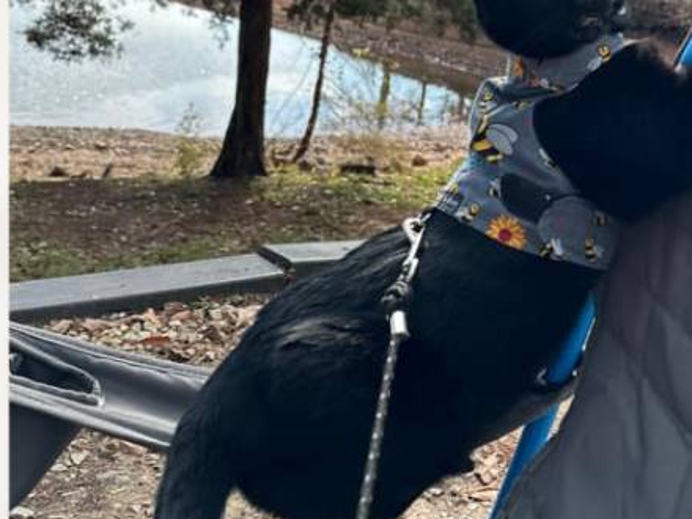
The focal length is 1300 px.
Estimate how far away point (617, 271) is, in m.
0.841
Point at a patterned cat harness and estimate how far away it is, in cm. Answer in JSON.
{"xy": [524, 169], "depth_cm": 82.4}
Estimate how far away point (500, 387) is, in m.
0.829
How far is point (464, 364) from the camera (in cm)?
81.6
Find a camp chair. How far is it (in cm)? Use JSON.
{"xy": [677, 463], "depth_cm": 74.6}
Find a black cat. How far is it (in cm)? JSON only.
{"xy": [458, 282], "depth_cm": 81.2}
